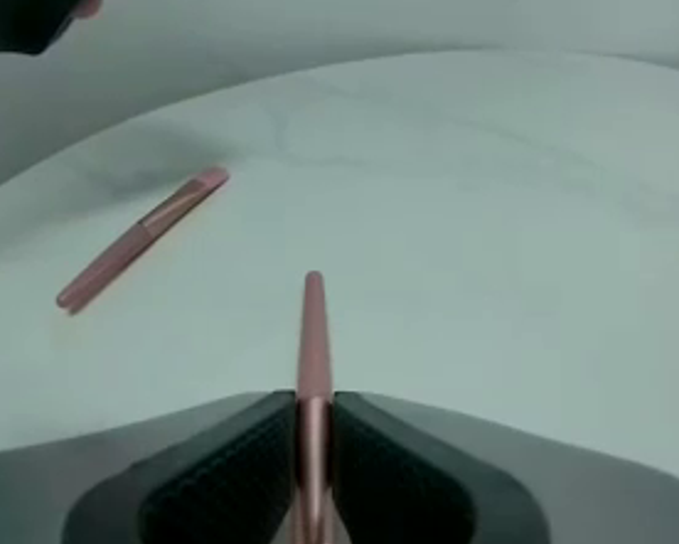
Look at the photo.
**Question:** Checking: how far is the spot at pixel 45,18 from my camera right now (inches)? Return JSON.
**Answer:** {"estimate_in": 3}

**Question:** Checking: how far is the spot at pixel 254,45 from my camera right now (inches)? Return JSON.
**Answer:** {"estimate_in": 12}

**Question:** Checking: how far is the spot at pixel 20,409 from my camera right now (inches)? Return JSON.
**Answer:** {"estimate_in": 6}

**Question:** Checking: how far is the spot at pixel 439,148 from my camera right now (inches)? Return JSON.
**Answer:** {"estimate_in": 10}

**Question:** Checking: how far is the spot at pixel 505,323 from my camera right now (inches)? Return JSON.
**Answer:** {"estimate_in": 7}

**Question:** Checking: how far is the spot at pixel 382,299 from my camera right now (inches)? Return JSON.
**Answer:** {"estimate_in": 7}

